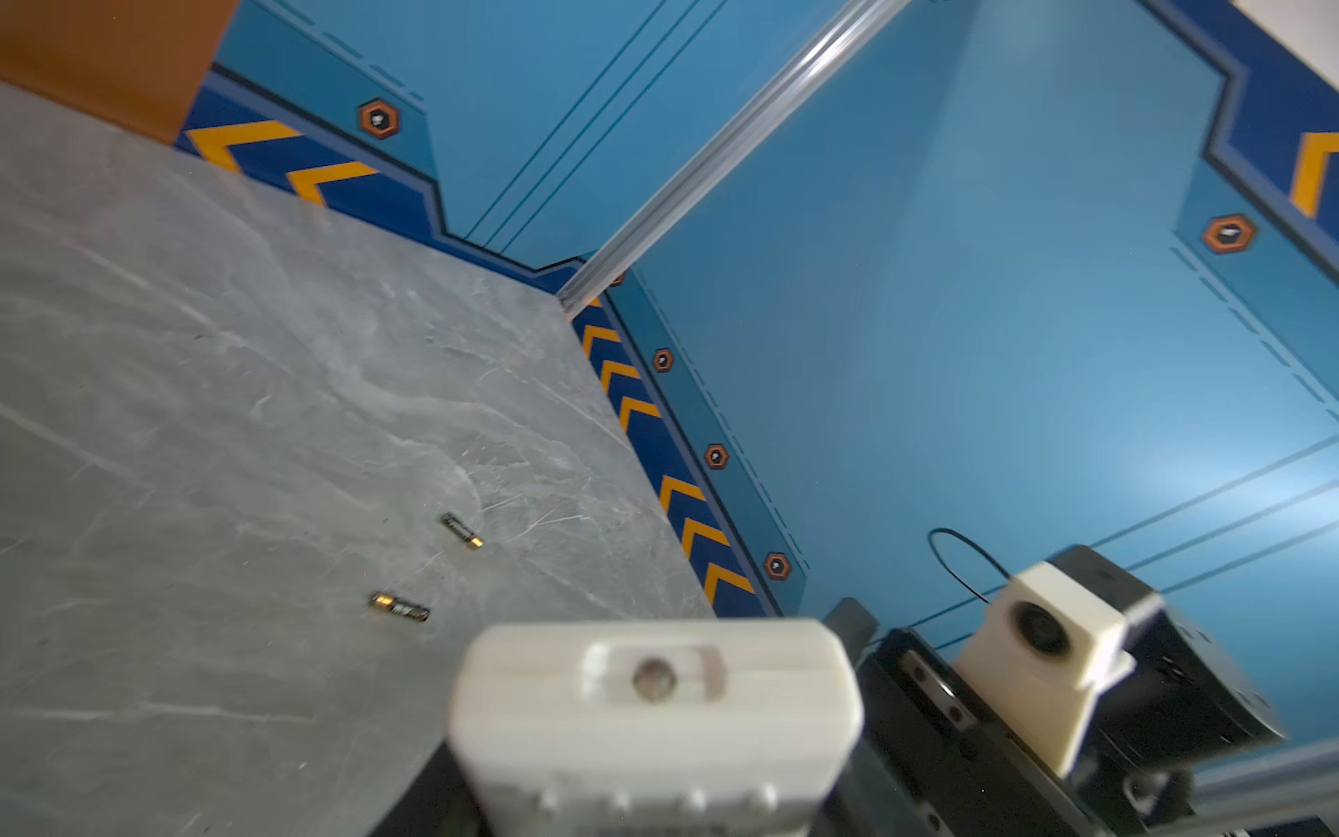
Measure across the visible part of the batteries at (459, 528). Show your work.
True size ~ 4.6 cm
Endpoints: (442, 514), (480, 547)
Apparent size = sqrt((480 - 442)**2 + (547 - 514)**2) = 50 px
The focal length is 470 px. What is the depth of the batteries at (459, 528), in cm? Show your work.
Depth = focal length * true size / apparent size = 470 * 4.6 / 50 = 43.2 cm
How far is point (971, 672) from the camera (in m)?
0.22
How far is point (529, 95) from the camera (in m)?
0.59
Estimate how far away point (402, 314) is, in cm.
55.0
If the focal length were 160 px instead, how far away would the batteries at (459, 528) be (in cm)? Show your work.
Depth = focal length * true size / apparent size = 160 * 4.6 / 50 = 14.7 cm
